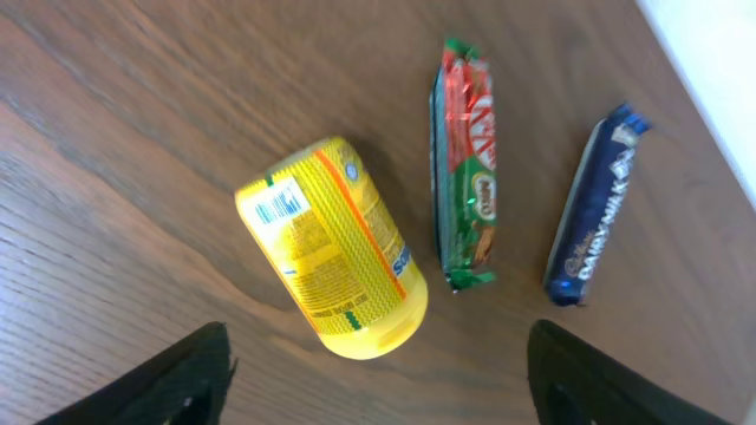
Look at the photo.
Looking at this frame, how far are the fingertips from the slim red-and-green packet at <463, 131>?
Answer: 15.0 cm.
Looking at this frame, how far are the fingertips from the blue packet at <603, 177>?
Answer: 23.9 cm.
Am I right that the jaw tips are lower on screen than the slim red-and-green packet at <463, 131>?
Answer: Yes.
